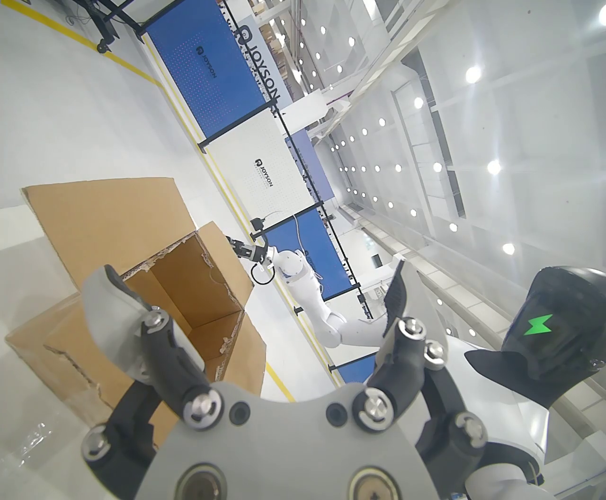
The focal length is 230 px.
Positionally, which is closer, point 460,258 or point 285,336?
point 285,336

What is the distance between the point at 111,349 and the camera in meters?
0.077

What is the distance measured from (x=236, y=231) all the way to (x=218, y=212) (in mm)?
384

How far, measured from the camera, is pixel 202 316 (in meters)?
0.575

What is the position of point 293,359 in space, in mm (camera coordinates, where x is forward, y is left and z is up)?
(2925, -47, -1364)

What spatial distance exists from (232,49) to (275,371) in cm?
376.6

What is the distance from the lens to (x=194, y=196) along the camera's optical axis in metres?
2.329

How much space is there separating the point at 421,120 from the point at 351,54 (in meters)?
2.418

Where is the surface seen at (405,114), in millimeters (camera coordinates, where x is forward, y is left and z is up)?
(5109, -2681, 3243)

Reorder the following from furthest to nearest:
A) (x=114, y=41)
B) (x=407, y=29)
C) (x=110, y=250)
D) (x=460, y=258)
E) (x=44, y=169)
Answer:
1. (x=460, y=258)
2. (x=407, y=29)
3. (x=114, y=41)
4. (x=44, y=169)
5. (x=110, y=250)

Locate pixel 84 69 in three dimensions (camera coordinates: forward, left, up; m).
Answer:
(1.491, 1.502, 1.355)

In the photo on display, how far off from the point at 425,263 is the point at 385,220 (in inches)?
72.48

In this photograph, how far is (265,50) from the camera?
3653 millimetres

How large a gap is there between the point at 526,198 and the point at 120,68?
19.077 feet

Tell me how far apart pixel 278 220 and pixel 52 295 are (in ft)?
9.711

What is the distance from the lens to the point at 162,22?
8.294 ft

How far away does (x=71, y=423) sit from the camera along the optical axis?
0.892ft

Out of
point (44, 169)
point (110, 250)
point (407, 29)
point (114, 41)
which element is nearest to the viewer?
point (110, 250)

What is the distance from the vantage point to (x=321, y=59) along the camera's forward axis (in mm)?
5990

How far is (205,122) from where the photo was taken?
289.7 cm

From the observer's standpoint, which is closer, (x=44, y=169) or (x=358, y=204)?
(x=44, y=169)

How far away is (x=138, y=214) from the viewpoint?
1.101 feet

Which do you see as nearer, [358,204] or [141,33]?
[141,33]
